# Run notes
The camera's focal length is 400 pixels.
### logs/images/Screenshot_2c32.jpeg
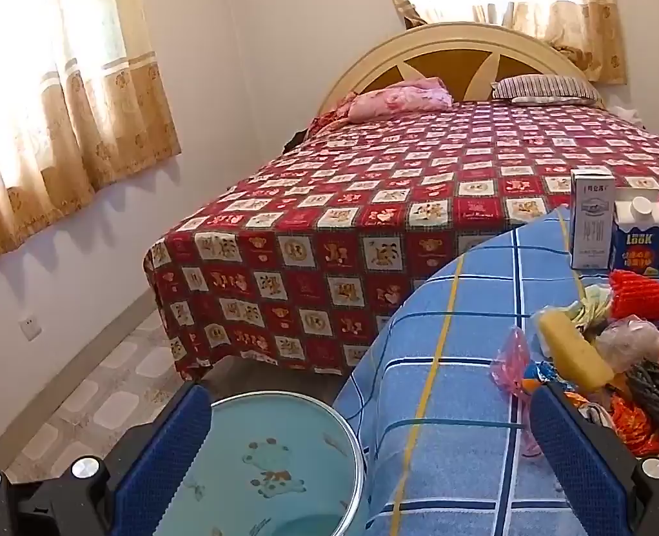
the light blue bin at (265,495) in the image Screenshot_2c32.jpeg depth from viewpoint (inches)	18
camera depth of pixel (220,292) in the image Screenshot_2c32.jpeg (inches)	41
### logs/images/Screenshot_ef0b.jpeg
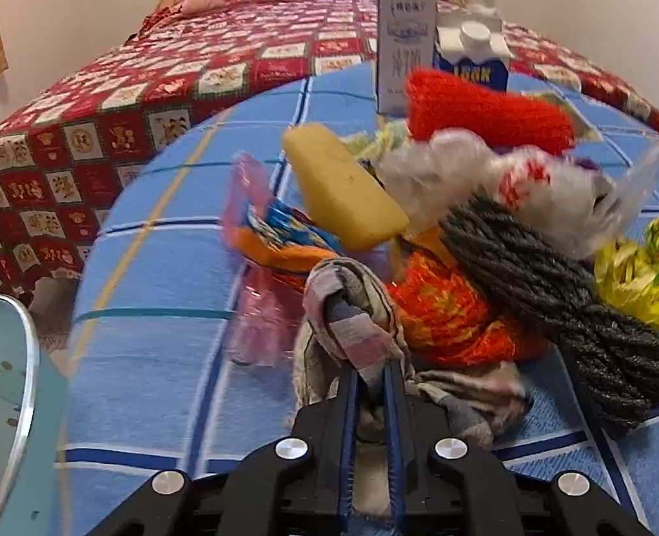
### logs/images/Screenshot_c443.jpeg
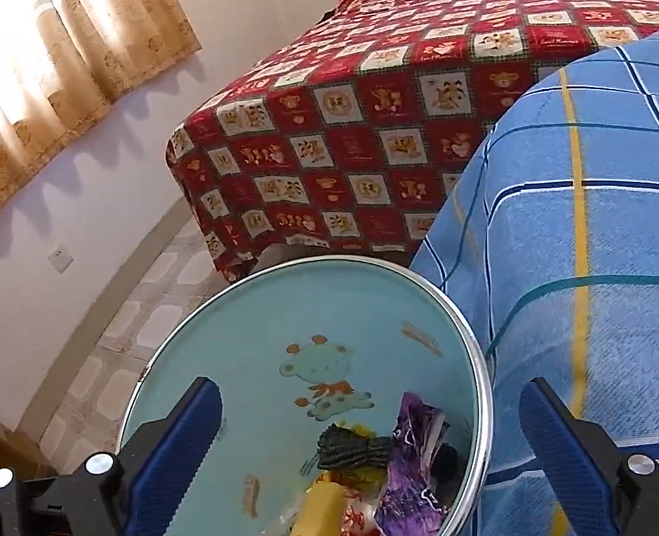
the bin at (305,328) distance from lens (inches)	12
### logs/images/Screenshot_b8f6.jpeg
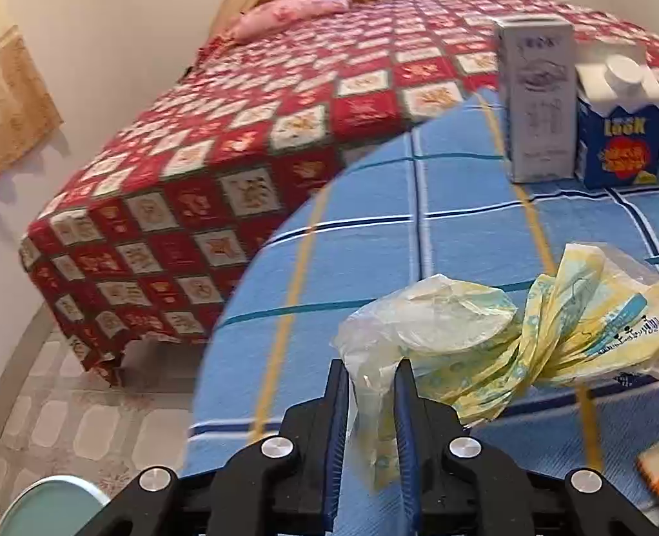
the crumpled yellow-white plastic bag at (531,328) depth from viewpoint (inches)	5
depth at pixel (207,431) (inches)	8
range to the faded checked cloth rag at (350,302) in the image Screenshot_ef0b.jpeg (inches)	5
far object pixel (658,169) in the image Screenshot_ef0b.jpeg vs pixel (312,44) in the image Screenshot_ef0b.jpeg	pixel (312,44) in the image Screenshot_ef0b.jpeg
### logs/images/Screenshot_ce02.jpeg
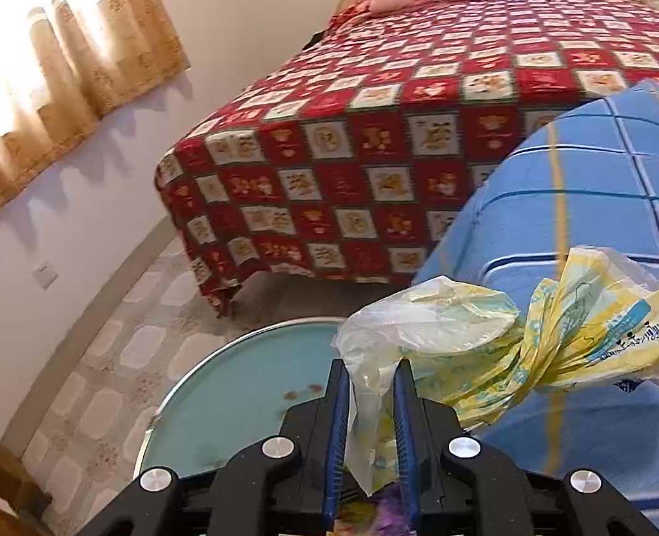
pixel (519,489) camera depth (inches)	2
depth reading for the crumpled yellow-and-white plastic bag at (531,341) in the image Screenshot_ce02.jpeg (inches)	5
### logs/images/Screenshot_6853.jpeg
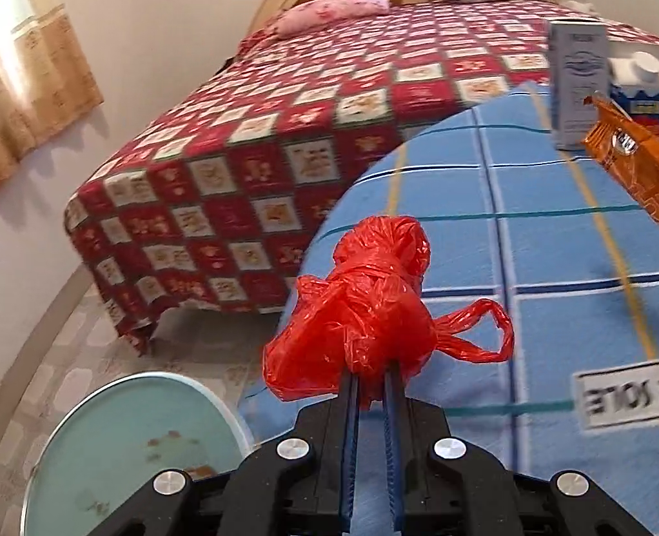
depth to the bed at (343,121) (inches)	24
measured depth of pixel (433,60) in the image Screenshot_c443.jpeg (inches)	22
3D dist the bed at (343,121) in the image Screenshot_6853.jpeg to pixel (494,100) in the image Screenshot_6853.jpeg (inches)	10
